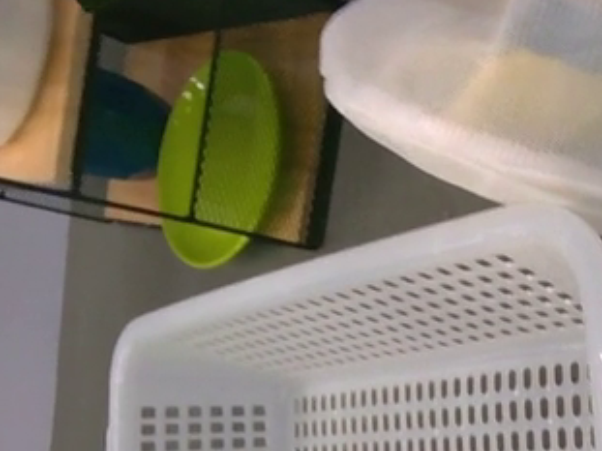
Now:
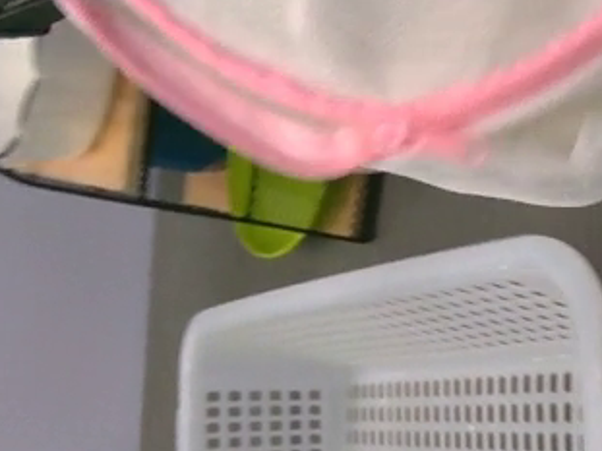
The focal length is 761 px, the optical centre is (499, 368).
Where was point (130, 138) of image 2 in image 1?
[60, 128]
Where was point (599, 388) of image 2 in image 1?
out of view
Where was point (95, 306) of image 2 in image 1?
out of view
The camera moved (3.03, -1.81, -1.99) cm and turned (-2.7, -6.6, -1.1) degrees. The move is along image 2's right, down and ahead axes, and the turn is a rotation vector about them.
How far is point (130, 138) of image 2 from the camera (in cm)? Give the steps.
In image 1: (60, 128)
Lens distortion: too large to triangulate
Estimated depth ≈ 41.1 cm
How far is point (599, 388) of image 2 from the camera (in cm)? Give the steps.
In image 1: out of view, so can't triangulate
Estimated depth ≈ 26.2 cm
